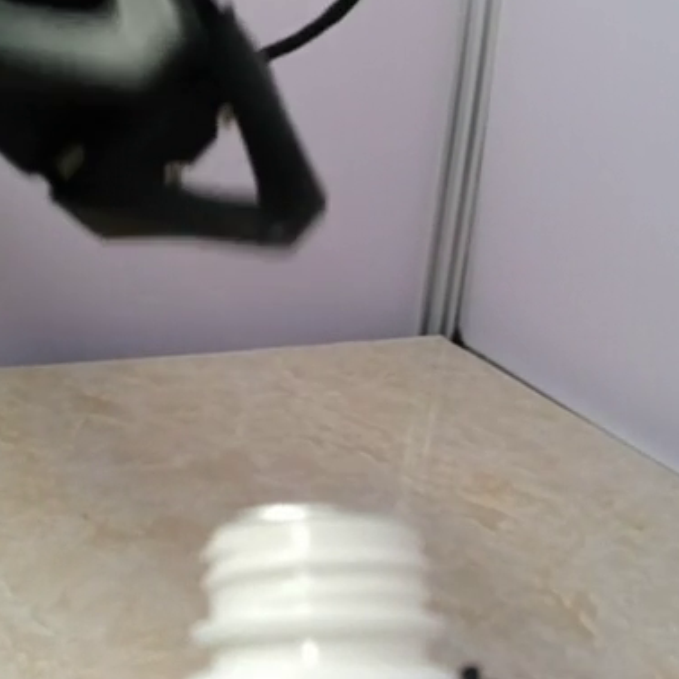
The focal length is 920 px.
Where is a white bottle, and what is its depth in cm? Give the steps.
Pixel: (317, 586)
Endpoints: (209, 594), (428, 594)
Size in the image = 428 - 209 = 219 px
Real size ≈ 2.0 cm
Distance from the camera = focal length × real size / size in the image = 920 × 2.0 / 219 = 8.4 cm
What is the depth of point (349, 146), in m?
0.932
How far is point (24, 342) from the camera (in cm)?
83.2
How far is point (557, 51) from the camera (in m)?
0.862
